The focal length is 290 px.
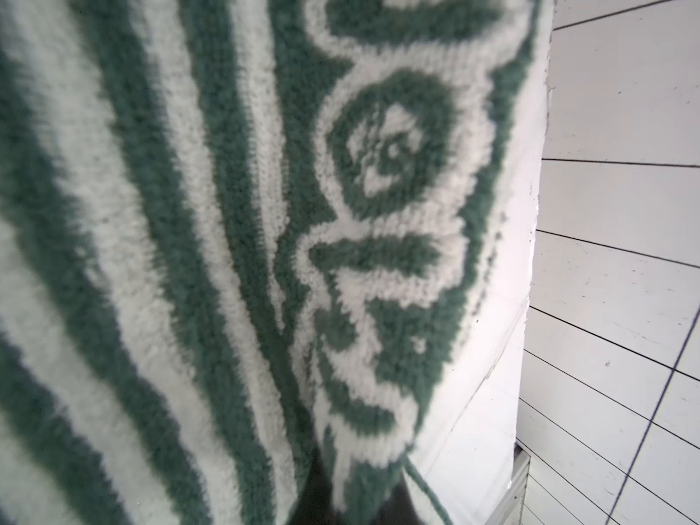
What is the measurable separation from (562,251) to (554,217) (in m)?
0.031

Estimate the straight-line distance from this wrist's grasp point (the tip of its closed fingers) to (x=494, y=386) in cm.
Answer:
21.7

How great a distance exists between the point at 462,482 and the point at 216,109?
33.7 cm

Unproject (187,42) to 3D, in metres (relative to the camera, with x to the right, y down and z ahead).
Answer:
(-0.032, -0.041, 0.059)

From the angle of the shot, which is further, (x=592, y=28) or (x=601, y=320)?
(x=601, y=320)

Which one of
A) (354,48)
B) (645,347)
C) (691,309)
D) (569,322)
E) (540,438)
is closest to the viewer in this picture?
(354,48)

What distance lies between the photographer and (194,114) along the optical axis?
0.063 meters

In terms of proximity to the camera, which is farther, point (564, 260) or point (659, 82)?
point (564, 260)

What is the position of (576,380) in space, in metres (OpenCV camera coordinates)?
(0.228, 0.110, 0.292)

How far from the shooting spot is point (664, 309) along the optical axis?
215 mm

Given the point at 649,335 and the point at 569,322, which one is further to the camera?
the point at 569,322

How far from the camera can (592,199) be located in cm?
22.0

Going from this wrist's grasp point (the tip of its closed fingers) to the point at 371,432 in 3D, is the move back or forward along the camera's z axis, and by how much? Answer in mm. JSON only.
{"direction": "back", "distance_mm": 33}

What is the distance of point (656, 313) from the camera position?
22.0cm

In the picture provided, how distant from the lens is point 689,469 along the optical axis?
0.780ft

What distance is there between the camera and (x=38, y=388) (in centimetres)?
6.3

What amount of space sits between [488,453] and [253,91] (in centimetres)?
36.2

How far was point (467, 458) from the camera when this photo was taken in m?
0.269

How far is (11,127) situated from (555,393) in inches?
16.55

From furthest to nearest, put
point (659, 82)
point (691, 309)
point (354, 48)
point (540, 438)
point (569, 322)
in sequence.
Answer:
point (540, 438) → point (569, 322) → point (691, 309) → point (659, 82) → point (354, 48)

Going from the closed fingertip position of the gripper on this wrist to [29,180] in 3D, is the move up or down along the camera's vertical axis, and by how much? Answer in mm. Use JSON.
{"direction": "up", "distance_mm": 64}

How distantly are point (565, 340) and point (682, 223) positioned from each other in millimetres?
137

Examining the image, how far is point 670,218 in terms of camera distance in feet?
0.624

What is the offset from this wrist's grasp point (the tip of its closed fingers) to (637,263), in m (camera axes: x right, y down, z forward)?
(0.213, -0.050, 0.121)

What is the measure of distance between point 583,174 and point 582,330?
13.6 cm

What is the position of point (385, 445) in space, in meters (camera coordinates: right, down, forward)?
(0.007, 0.035, 0.061)

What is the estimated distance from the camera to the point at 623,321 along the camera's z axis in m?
0.240
